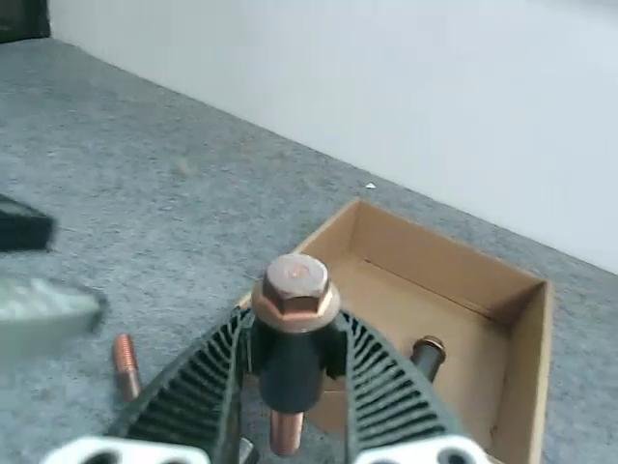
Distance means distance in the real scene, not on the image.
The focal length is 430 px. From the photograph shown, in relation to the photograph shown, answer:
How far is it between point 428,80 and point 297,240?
0.680 feet

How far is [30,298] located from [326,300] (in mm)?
68

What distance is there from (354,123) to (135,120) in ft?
0.81

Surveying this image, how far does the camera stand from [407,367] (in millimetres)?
96

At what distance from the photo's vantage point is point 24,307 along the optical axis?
0.10 metres

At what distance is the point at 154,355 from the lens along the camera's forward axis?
0.25 meters

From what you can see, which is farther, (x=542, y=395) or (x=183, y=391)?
(x=542, y=395)

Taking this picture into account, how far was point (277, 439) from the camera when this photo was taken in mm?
137

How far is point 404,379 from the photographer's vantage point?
93 mm

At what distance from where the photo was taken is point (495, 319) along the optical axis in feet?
1.06

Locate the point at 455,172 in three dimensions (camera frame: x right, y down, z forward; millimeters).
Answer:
(140, -62, 451)

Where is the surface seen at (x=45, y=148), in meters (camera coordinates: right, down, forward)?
(-0.256, -0.078, 0.407)

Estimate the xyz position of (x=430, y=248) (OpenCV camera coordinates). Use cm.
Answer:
(8.2, 1.2, 32.4)

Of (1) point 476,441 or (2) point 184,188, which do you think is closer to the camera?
(1) point 476,441

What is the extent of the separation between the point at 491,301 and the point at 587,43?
0.750ft

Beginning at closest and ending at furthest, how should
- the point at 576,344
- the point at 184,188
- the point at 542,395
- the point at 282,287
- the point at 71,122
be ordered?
the point at 282,287, the point at 542,395, the point at 576,344, the point at 184,188, the point at 71,122

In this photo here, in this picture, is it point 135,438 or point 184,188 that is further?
point 184,188

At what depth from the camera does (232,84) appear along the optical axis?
0.54 meters

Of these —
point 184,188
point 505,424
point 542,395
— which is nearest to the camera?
point 542,395

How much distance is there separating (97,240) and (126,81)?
34.7 centimetres

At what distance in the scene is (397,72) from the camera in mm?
437

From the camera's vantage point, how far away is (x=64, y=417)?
8.23 inches

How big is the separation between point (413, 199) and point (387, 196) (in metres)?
0.03
